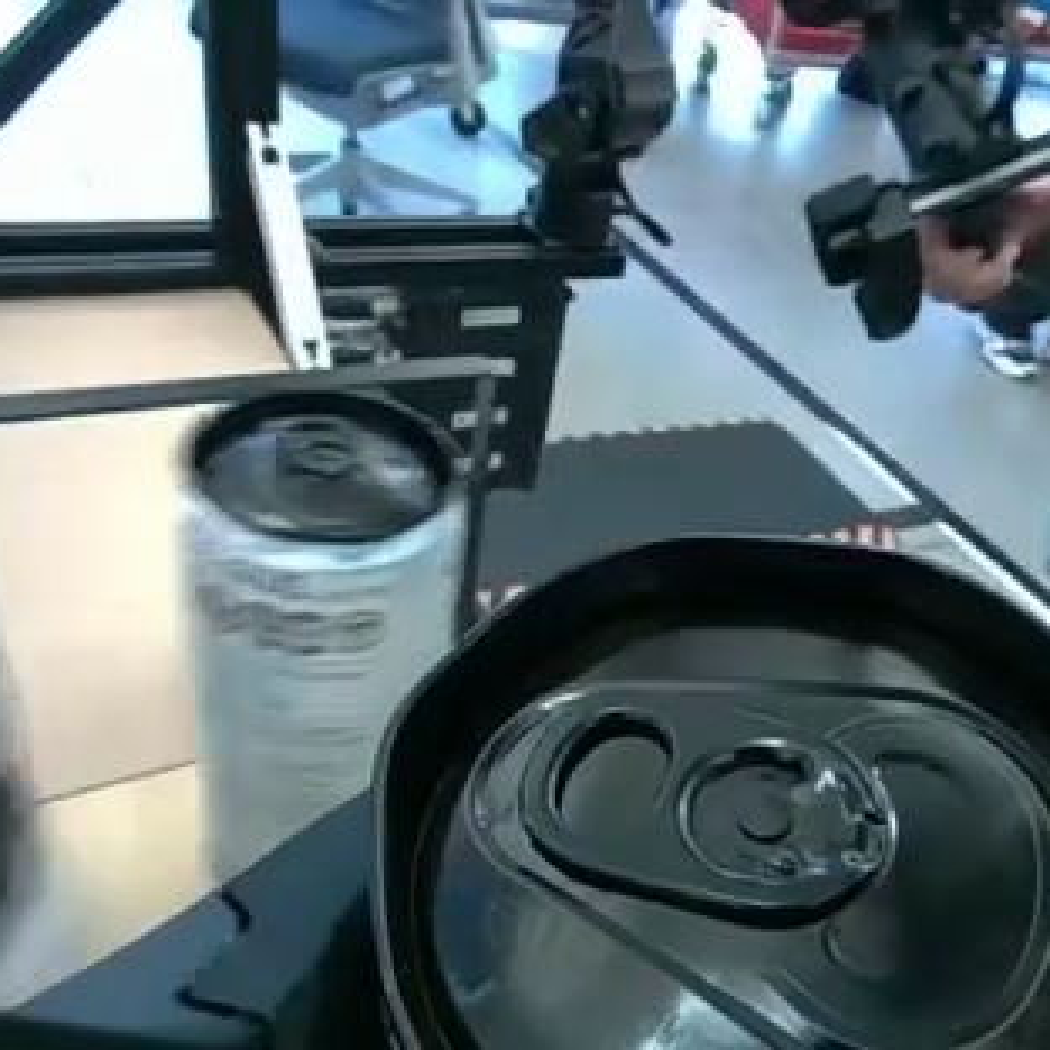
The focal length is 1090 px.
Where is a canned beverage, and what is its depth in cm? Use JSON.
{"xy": [324, 486], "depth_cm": 22.2}
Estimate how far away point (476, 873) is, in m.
0.077
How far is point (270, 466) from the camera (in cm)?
22.2
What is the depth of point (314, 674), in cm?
22.5
